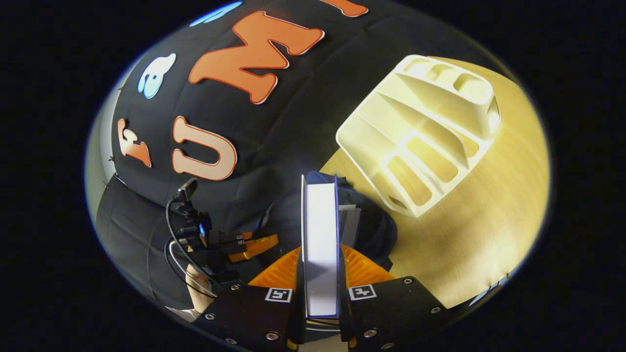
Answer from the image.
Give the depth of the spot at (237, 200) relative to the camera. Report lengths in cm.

Roughly 67 centimetres

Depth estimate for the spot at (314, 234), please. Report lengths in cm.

Roughly 12 centimetres

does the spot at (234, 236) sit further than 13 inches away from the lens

No

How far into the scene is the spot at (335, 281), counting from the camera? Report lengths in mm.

Roughly 101 millimetres

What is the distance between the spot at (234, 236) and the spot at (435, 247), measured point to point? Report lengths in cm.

Roughly 43 centimetres

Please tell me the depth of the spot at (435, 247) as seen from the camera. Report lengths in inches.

Roughly 10 inches

